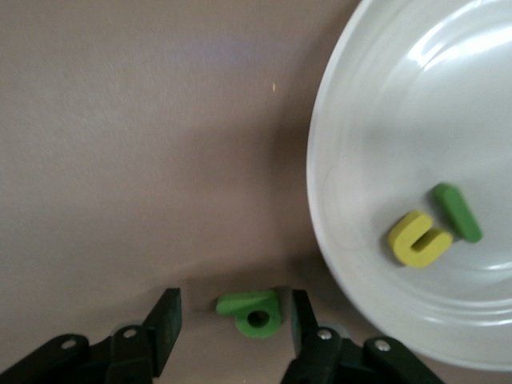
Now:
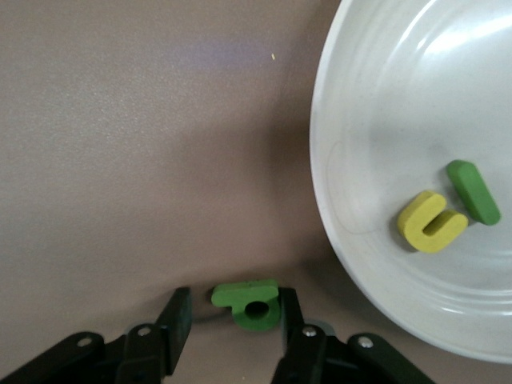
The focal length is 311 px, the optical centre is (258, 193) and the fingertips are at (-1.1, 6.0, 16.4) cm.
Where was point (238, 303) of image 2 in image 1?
[241, 312]
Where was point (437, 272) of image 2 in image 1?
[424, 285]
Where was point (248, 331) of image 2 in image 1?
[250, 338]
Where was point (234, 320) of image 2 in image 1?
[236, 327]
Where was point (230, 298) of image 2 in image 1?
[233, 307]
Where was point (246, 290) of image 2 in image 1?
[248, 300]
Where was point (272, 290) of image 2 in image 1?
[272, 300]
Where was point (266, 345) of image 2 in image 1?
[266, 351]
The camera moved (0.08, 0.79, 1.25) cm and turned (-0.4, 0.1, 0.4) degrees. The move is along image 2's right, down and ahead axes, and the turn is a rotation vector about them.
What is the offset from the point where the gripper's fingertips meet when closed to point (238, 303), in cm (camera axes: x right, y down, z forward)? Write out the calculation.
Same point in image 1: (241, 312)
Lens distortion: small
With the camera's turn undone = (241, 312) rotated by (0.4, -0.1, -0.4) degrees = (241, 310)
Parallax in y = 310 - 303 = 7 px, too small to triangulate
Estimated depth: about 14.7 cm
Right of the camera = (x - centre x) * depth / focal length = (238 - 258) * 14.7 / 311 = -0.9 cm
Down from the camera = (y - centre y) * depth / focal length = (303 - 193) * 14.7 / 311 = 5.2 cm
From the fingertips = (right, down, depth) - fingertips = (-0.9, 5.2, 14.7) - (-1.1, 6.0, 16.4) = (0.2, -0.8, -1.7) cm
If I closed now, would that point be between the fingertips? yes
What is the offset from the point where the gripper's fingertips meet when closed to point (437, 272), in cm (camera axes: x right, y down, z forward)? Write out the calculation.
Same point in image 1: (424, 285)
Lens distortion: small
With the camera's turn undone = (424, 285) rotated by (0.4, -0.1, -0.4) degrees = (424, 281)
Parallax in x = 424 - 437 = -13 px
Pixels from centre = 424 - 258 = 166 px
Depth = (focal length * move right - pixels from centre * move ahead) / parallax = (311 * 0.08 - 166 * 1.25) / (-13) = (24.88 - 207.5) / (-13) = -182.62 / (-13) = 14.0 cm
Right of the camera = (x - centre x) * depth / focal length = (437 - 258) * 14.0 / 311 = 8.1 cm
Down from the camera = (y - centre y) * depth / focal length = (272 - 193) * 14.0 / 311 = 3.6 cm
From the fingertips = (right, down, depth) - fingertips = (8.1, 3.6, 14.0) - (-1.1, 6.0, 16.4) = (9.2, -2.4, -2.4) cm
If I closed now, would that point be between the fingertips? no
